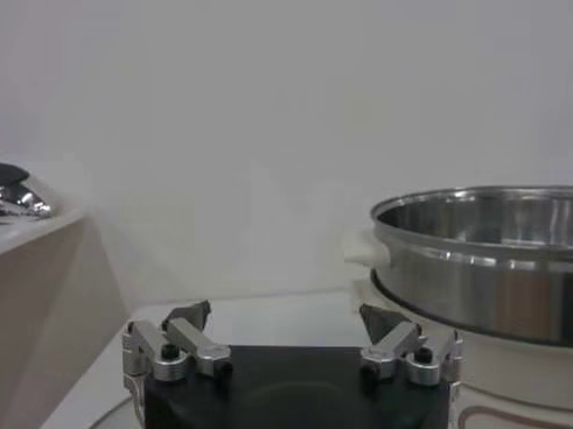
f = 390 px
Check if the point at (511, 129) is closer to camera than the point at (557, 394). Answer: Nope.
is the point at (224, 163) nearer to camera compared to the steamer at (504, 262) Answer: Nope.
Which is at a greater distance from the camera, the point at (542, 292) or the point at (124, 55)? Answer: point at (124, 55)
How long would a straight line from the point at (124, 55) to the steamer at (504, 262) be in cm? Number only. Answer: 68.5
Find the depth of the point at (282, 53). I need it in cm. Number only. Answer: 68.1
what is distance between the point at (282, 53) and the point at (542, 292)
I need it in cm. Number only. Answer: 56.4
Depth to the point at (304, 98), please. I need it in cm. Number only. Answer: 69.6
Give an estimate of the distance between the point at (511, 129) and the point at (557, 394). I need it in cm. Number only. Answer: 55.2
